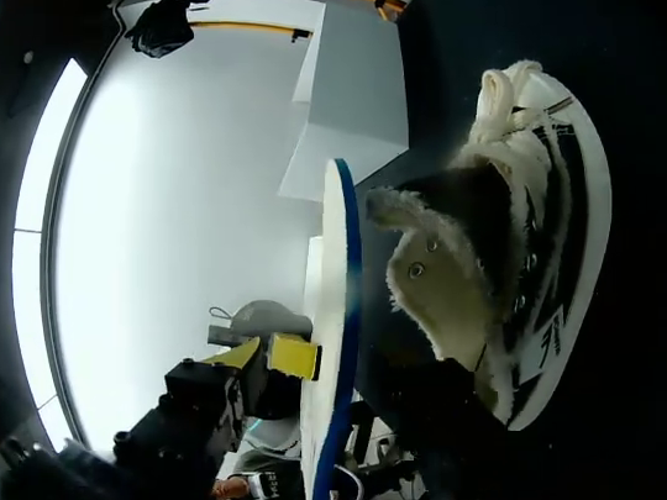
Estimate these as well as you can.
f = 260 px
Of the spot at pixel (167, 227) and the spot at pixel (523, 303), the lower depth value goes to the spot at pixel (523, 303).
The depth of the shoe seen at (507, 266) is 7.7 cm.
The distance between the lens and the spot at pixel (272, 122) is 145.0 cm.
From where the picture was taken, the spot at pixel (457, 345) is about 14.7 cm away.
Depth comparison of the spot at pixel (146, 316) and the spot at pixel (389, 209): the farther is the spot at pixel (146, 316).
